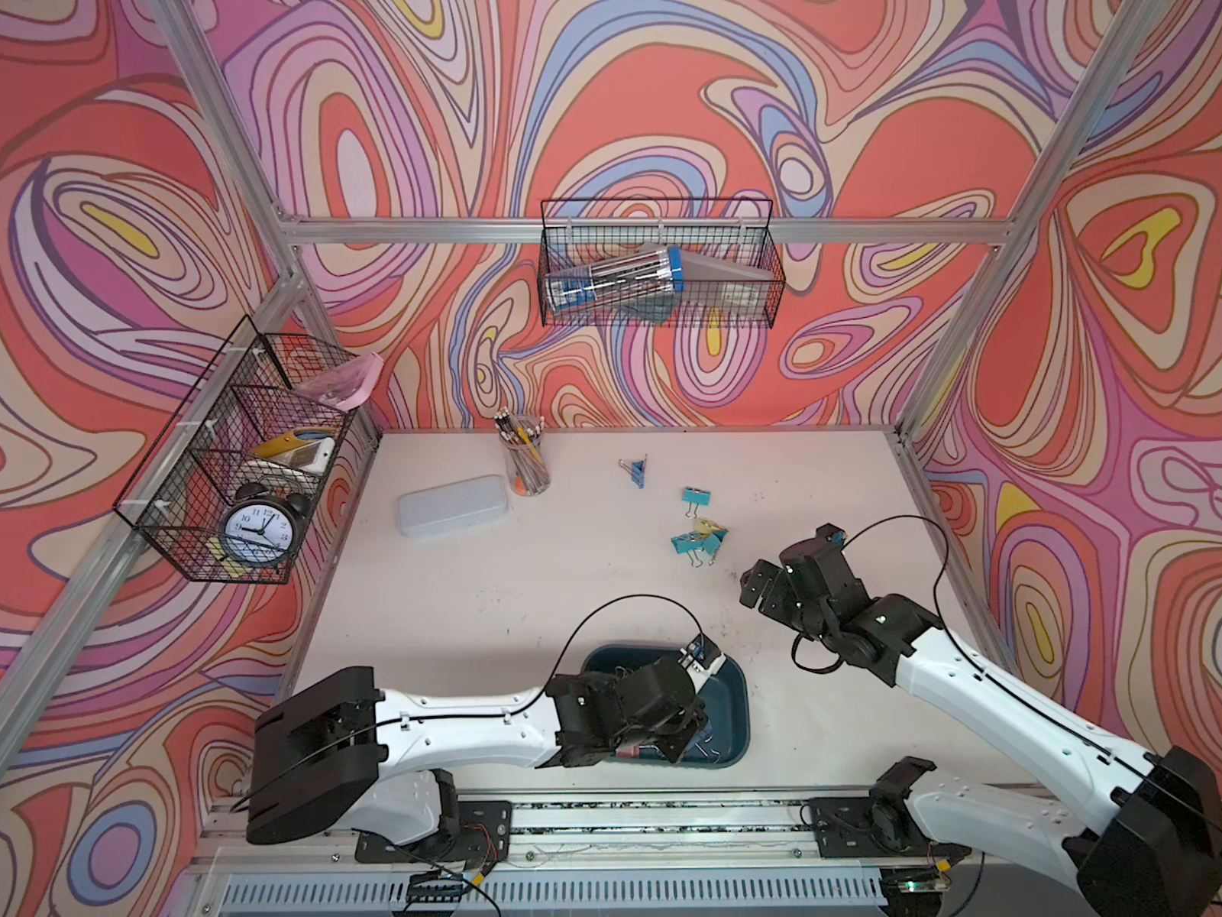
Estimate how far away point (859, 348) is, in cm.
112.3
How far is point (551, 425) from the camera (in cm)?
125.5
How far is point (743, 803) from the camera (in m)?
0.780
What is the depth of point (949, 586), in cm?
99.5
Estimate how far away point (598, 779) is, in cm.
78.7
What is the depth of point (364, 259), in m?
0.960
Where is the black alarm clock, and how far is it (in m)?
(260, 530), 0.690 m
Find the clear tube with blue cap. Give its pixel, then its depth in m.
(656, 273), 0.794 m
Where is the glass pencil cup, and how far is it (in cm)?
(528, 460), 105.4 cm
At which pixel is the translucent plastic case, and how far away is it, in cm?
(453, 506), 108.6 cm
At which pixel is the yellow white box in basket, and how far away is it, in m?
(309, 448), 0.759 m
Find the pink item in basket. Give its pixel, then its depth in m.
(345, 386), 0.785 m
